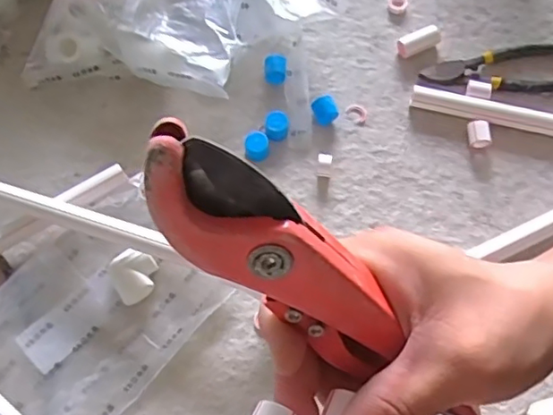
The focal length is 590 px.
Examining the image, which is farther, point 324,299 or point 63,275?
point 63,275

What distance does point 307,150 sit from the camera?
1.906 ft

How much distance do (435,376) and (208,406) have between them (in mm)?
314

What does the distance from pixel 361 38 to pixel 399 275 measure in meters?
0.447

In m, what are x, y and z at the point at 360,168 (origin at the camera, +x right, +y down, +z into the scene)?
(0.082, -0.038, 0.577)

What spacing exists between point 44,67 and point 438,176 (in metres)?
0.409

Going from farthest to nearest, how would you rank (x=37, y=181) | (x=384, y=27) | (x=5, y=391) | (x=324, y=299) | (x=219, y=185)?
(x=384, y=27)
(x=37, y=181)
(x=5, y=391)
(x=324, y=299)
(x=219, y=185)

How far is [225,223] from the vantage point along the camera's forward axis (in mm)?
211

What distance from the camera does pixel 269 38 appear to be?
2.009 ft

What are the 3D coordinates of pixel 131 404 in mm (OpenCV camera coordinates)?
(-120, 164, 492)

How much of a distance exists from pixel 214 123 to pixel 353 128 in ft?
0.460

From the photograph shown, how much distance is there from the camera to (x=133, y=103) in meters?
0.597

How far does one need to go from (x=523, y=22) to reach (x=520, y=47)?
0.046m

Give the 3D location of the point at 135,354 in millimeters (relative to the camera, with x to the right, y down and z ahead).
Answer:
(-121, 127, 509)

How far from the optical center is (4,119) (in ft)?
1.978

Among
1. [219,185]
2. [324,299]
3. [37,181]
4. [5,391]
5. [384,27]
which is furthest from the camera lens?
[384,27]

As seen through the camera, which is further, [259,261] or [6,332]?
[6,332]

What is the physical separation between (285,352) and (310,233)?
6.4cm

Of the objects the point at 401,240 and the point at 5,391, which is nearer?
the point at 401,240

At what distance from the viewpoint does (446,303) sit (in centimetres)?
23.8

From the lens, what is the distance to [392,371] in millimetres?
235

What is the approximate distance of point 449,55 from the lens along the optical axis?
633 mm

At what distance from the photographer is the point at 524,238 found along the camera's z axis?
52.4cm
